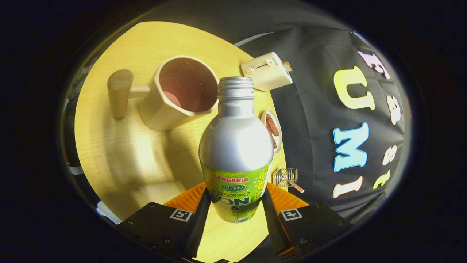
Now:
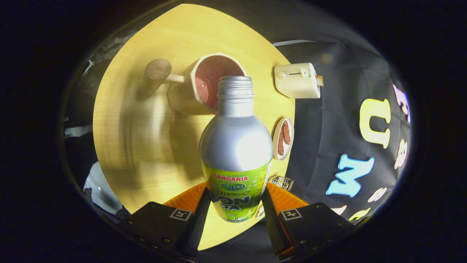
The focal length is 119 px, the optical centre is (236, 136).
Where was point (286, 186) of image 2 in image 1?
[292, 177]
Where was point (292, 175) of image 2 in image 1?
[294, 164]
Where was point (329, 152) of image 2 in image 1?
[320, 131]
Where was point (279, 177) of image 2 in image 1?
[281, 170]
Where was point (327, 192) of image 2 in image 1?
[335, 170]
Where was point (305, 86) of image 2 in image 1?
[276, 74]
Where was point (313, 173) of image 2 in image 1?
[313, 156]
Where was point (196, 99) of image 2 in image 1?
[169, 105]
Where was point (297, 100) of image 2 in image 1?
[271, 91]
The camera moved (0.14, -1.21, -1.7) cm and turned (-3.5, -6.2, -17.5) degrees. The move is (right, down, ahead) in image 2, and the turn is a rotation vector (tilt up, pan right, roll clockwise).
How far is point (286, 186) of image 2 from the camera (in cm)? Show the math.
Match in image 1: (292, 177)
Lens distortion: too large to triangulate
Depth by eye ≈ 43.2 cm
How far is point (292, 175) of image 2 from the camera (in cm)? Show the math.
Match in image 1: (294, 164)
Lens distortion: too large to triangulate
Depth by eye ≈ 69.6 cm
